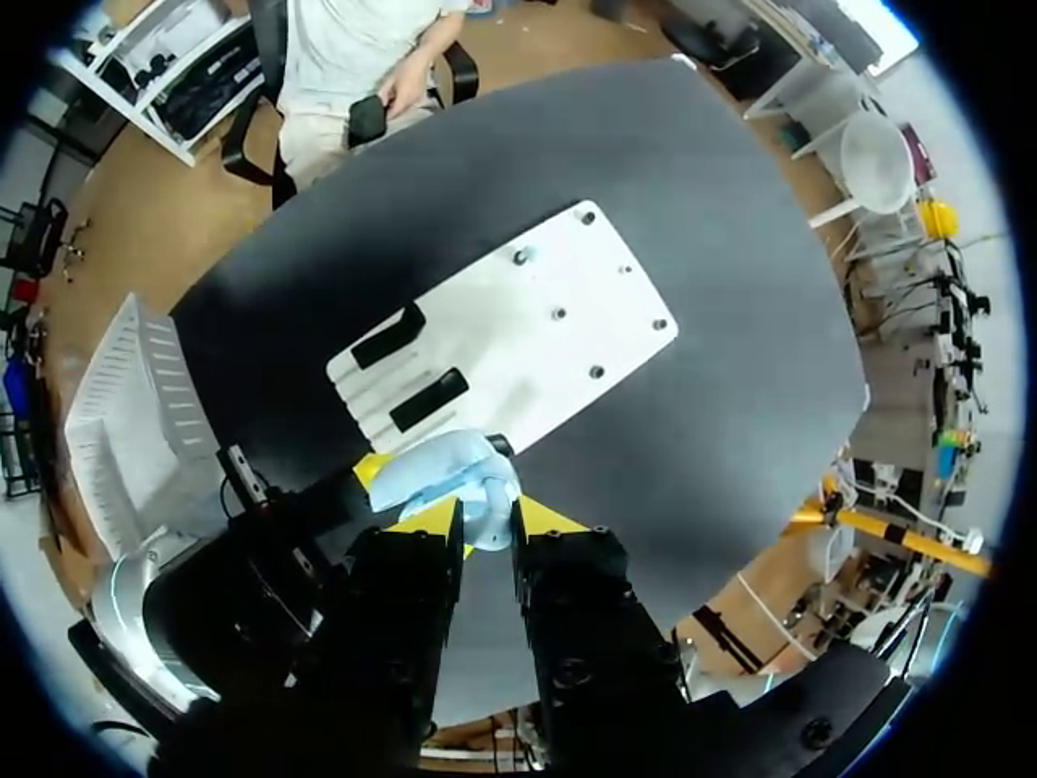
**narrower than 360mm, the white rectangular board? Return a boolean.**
true

